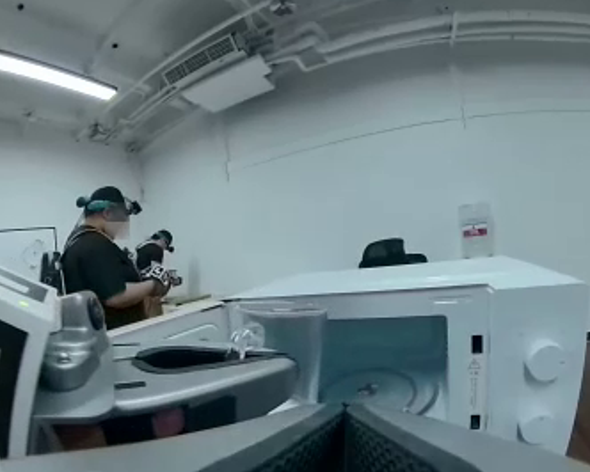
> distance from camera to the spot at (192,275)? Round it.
12 feet
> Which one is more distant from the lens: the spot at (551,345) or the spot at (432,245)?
The spot at (432,245)
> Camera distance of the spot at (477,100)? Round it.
7 feet
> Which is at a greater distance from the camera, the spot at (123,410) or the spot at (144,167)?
The spot at (144,167)
